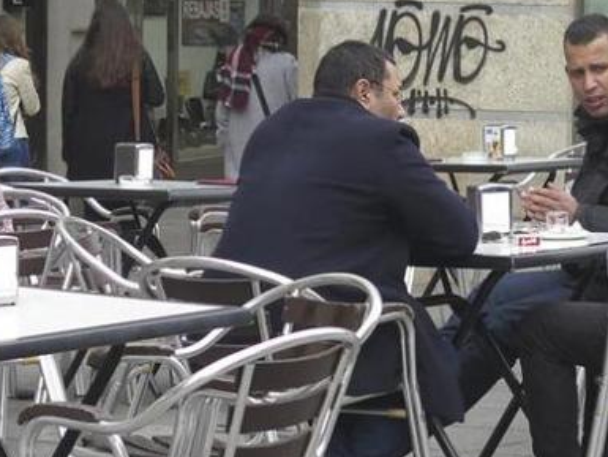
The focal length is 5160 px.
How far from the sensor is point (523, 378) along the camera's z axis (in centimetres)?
1581

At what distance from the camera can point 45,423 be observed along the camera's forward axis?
37.0 feet

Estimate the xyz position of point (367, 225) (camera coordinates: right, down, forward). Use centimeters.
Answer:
(18, -1, 1484)

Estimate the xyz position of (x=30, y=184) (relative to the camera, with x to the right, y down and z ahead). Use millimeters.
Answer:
(-1197, -194, 22593)

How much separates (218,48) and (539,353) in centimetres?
2787

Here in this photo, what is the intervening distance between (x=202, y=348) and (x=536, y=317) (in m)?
2.27

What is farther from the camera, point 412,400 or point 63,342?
point 412,400

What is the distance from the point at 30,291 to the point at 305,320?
0.72m

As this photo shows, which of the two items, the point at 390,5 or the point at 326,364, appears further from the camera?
the point at 390,5

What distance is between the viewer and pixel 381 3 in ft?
98.9

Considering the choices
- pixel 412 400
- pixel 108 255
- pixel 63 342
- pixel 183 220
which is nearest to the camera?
pixel 63 342

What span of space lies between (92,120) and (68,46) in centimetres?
1312

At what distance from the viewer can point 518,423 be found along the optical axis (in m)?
20.0

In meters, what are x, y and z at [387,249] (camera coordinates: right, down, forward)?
(0.24, 0.06, 14.92)

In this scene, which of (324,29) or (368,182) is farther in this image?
(324,29)

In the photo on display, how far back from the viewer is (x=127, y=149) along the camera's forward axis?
22.7 m

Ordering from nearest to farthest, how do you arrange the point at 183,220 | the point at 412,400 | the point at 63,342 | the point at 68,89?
1. the point at 63,342
2. the point at 412,400
3. the point at 68,89
4. the point at 183,220

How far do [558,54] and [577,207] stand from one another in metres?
12.6

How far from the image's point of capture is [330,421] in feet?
39.8

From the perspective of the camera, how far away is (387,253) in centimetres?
1492

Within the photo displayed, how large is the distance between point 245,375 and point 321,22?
19202 millimetres

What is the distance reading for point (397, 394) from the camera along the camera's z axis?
15037 mm

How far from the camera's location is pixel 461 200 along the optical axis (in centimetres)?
1517
